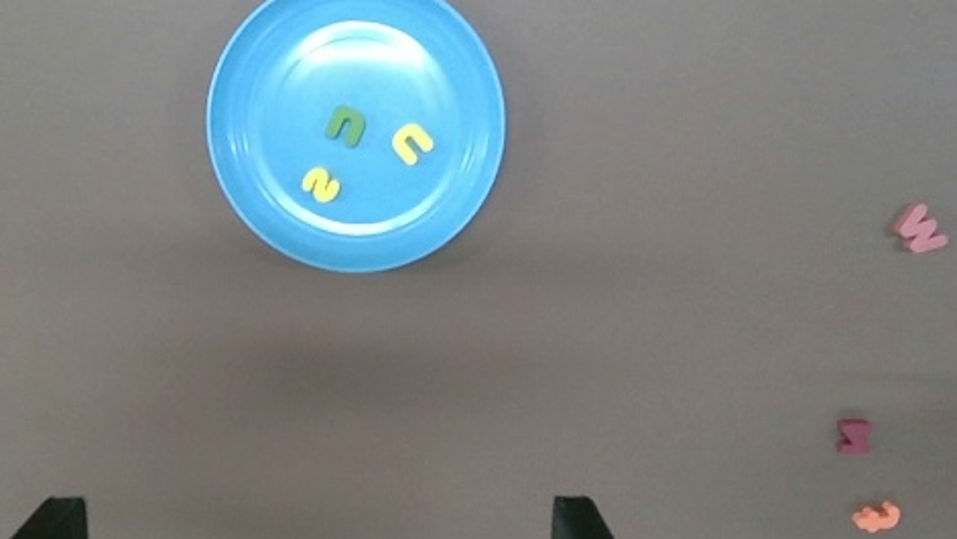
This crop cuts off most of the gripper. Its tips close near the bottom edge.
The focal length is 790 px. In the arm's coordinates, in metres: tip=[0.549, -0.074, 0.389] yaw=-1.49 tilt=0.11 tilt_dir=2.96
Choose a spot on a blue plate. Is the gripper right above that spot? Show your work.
Blue plate: at (354, 100)
Going straight down, the gripper lands at: (373, 196)
Error right in the image ~ -0.011 m
Error up in the image ~ 0.066 m
Image right, in the arm's axes = (cos(yaw), sin(yaw)) = (cos(-1.49), sin(-1.49)) = (0.081, -0.997)
Image up, in the arm's axes = (-sin(yaw), cos(yaw)) = (0.997, 0.081)
Move = error right * image right + error up * image up = -0.011 * (0.081, -0.997) + 0.066 * (0.997, 0.081) = (0.065, 0.016) m
Target = tip + move = (0.549, -0.074) + (0.065, 0.016) = (0.614, -0.058) m
Length of the move = sqrt(0.065**2 + 0.016**2) = 0.067 m
Lined up (within 0.02 m)? 0.067 >= 0.02, so no
